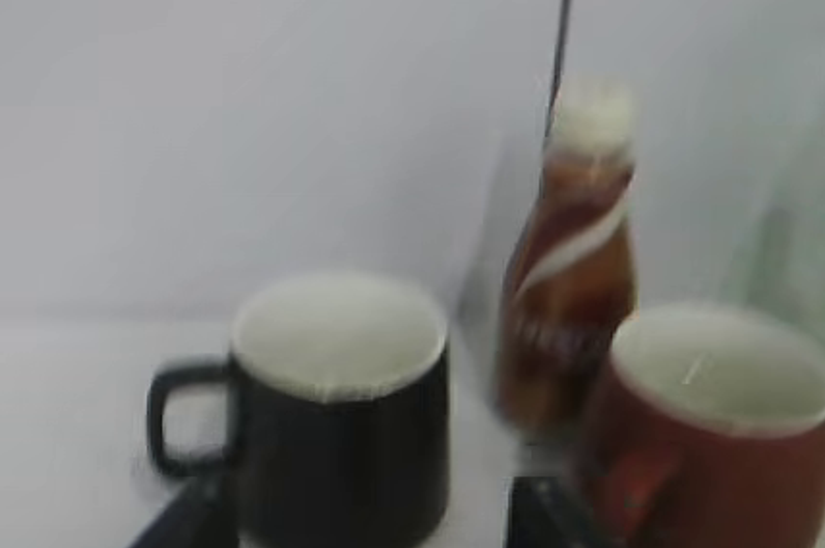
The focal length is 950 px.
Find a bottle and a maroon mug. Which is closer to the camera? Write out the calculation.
Bottle: at (567, 294), depth ≈ 39.9 cm
Maroon mug: at (708, 446), depth ≈ 31.8 cm
Comparison: 31.8 < 39.9
Closer: maroon mug
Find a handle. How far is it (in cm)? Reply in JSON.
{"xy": [626, 491], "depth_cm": 31.6}
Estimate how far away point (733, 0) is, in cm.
44.4
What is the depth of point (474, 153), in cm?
48.0
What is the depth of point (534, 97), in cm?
46.5
